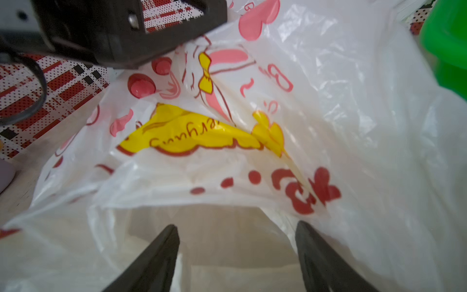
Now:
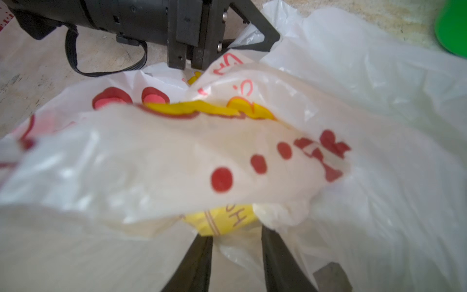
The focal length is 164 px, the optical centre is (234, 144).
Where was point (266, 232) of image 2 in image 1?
on the gripper
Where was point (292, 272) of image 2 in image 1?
on the gripper
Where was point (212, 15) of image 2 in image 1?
moved
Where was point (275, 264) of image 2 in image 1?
on the gripper
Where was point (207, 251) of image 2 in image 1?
on the gripper
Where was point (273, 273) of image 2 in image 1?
on the gripper
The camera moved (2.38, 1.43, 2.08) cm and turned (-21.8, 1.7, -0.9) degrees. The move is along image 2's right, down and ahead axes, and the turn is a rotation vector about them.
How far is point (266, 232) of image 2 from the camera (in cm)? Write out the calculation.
In image 1: it moves with the camera, so can't triangulate
Depth by eye ≈ 7.7 cm
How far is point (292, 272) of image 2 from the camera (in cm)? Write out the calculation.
In image 1: it moves with the camera, so can't triangulate
Depth by eye ≈ 6.0 cm
